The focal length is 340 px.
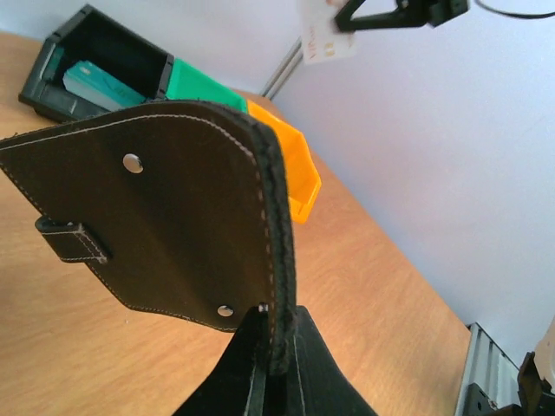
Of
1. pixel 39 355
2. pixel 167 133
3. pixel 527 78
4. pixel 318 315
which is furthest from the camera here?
pixel 527 78

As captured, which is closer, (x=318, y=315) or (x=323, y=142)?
(x=318, y=315)

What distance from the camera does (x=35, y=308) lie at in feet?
0.786

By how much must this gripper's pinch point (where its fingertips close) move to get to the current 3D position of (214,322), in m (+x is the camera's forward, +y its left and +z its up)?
(0.041, 0.025, -0.013)

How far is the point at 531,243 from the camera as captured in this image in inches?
24.40

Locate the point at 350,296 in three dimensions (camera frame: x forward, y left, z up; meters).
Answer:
(0.490, -0.110, -0.132)

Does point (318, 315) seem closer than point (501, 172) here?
Yes

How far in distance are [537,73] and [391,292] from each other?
1.511ft

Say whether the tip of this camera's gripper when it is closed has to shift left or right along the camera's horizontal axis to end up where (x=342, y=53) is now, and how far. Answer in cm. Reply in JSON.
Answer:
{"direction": "right", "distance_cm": 6.9}

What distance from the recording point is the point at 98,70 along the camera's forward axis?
17.56 inches

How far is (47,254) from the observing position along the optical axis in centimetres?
26.9

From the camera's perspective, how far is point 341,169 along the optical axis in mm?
803

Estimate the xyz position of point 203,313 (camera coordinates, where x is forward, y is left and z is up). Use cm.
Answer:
(13.5, 2.8, -4.3)

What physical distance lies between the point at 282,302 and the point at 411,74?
0.751 metres

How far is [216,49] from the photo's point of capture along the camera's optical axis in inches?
27.14

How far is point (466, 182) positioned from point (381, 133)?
0.198m

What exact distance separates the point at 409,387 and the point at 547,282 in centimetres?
39.0

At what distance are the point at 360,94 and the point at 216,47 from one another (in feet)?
1.083

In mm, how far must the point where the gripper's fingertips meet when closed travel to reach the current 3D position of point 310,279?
373

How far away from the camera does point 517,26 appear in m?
0.599

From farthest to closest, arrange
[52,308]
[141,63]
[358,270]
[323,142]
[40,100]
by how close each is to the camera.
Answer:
[323,142] > [358,270] > [141,63] > [40,100] > [52,308]

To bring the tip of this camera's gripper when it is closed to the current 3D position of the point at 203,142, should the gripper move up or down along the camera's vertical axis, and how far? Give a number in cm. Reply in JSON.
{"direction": "up", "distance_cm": 4.8}

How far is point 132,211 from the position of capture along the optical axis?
107 millimetres

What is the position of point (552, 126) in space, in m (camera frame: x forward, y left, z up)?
(0.583, -0.482, 0.138)

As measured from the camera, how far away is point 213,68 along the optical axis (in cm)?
72.8

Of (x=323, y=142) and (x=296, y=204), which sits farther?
(x=323, y=142)
